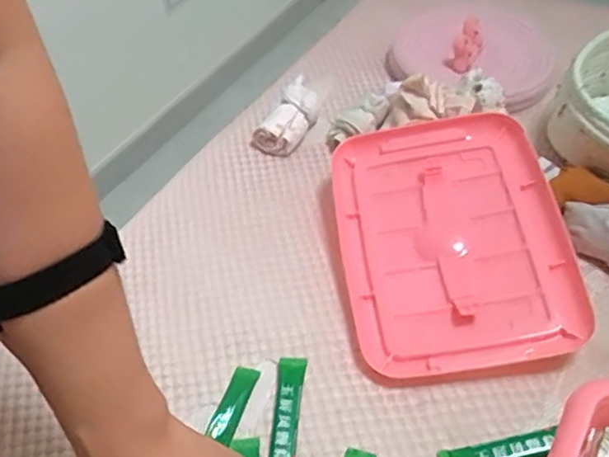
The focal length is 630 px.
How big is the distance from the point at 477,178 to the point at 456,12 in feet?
1.139

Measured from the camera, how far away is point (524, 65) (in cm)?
80.8

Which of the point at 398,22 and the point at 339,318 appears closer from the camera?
the point at 339,318

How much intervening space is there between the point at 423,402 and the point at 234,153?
36.6 centimetres

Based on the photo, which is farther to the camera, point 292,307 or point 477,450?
point 292,307

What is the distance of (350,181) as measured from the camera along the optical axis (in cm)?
65.0

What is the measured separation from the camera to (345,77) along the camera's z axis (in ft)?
2.755

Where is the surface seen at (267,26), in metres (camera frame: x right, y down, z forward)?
(-0.110, -0.599, 1.883)

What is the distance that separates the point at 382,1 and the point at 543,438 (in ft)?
2.254

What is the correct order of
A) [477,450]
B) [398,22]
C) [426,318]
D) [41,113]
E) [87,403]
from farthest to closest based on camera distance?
[398,22]
[426,318]
[477,450]
[87,403]
[41,113]

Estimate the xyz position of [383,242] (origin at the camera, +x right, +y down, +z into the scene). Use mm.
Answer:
(76, 13, 608)

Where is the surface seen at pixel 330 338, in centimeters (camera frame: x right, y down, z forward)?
(2.4, 9.9, 57.0)

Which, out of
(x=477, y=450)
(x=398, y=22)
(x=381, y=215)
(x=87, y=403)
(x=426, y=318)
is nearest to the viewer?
(x=87, y=403)

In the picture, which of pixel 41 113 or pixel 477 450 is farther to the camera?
pixel 477 450

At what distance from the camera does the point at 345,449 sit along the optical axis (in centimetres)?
50.1

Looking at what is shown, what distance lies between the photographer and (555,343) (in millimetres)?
524

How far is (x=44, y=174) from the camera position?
1.015 feet

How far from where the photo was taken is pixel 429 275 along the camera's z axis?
58.0 centimetres

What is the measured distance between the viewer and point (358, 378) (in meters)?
0.536

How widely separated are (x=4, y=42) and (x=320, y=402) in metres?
0.367

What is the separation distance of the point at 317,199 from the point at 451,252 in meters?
0.155

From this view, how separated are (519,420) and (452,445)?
60mm

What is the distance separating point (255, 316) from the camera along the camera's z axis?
1.941 ft
